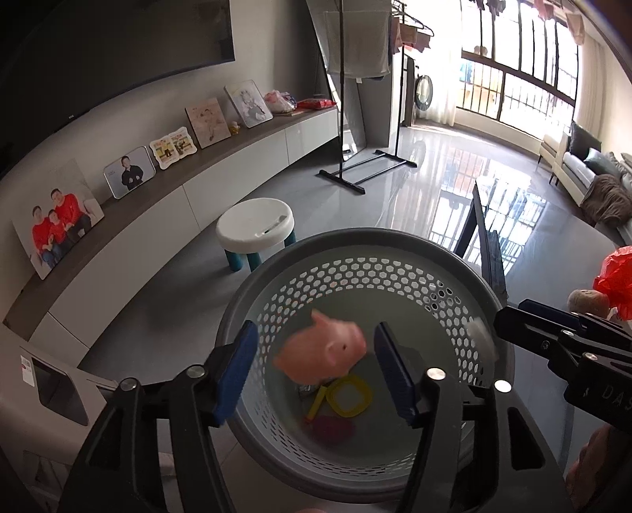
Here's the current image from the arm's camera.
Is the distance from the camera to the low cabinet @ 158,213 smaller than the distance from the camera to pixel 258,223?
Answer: yep
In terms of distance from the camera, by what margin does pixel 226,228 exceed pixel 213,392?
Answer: 25.6 in
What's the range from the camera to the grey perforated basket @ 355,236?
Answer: 10.7 in
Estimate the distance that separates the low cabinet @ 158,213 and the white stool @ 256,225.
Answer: 12.0 in
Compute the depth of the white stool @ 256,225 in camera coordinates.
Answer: 28.5 in
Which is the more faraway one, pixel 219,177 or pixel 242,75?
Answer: pixel 242,75
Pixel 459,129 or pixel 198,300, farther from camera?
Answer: pixel 459,129
